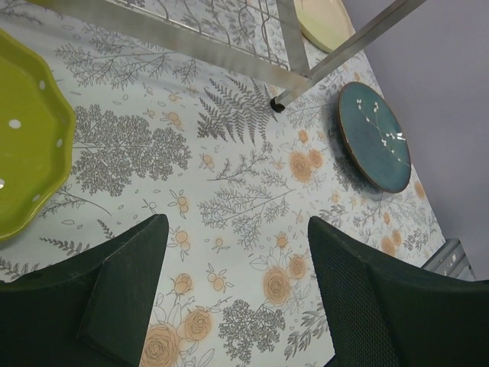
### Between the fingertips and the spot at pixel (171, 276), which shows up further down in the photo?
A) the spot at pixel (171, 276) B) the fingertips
A

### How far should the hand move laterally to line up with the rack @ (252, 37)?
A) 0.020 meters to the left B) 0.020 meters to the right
B

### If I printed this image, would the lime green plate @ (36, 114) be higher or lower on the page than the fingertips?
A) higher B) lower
A

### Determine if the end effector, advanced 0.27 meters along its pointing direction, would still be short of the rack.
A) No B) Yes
B

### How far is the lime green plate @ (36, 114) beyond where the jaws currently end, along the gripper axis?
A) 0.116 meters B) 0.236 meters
A

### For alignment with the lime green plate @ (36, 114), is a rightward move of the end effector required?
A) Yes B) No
B

